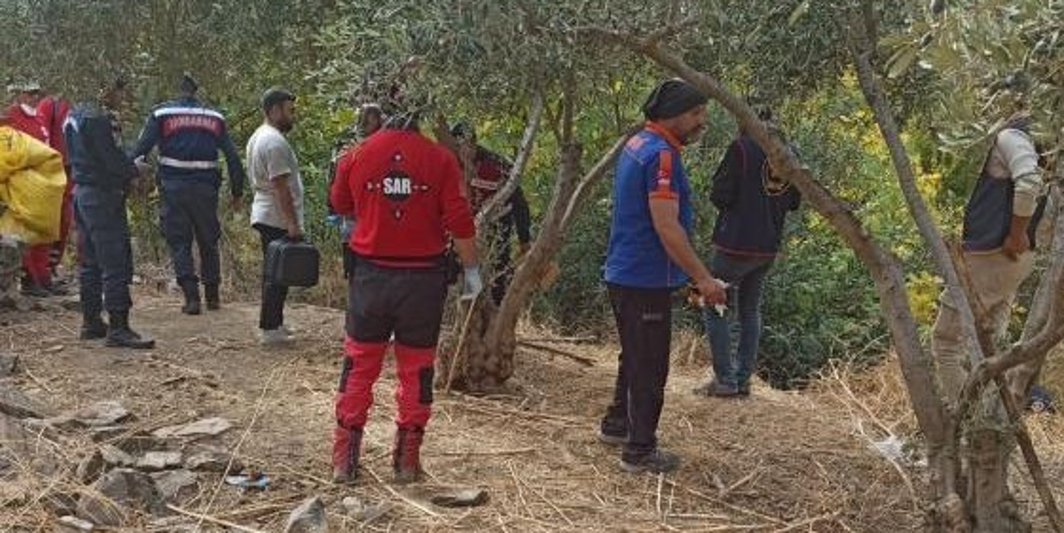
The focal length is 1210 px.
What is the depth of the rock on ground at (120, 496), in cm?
492.2
